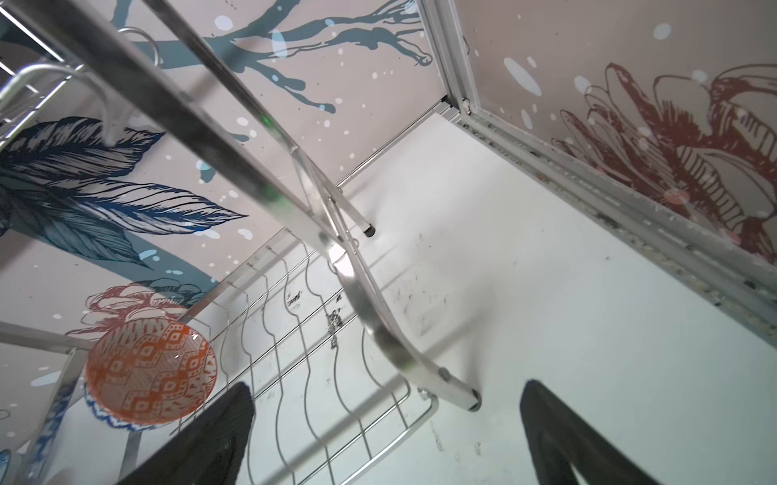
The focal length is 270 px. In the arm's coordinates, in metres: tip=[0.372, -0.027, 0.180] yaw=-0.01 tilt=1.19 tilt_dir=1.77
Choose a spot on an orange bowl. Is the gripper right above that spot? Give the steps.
Orange bowl: at (152, 369)
Where the gripper would land: (483, 436)
Error right in the image ≈ -0.335 m
Error up in the image ≈ 0.066 m
Image right, in the arm's axes = (cos(yaw), sin(yaw)) = (cos(-0.01), sin(-0.01)) = (1.000, -0.010)
Image up, in the arm's axes = (-sin(yaw), cos(yaw)) = (0.010, 1.000)
Move = error right × image right + error up × image up = -0.335 × (1.000, -0.010) + 0.066 × (0.010, 1.000) = (-0.334, 0.069) m
Goal = tip + move = (0.372, -0.027) + (-0.334, 0.069) = (0.038, 0.042) m
Length of the move = √((-0.334)² + 0.069²) = 0.341 m
Lined up (within 0.02 m)? 0.341 ≥ 0.02, so no
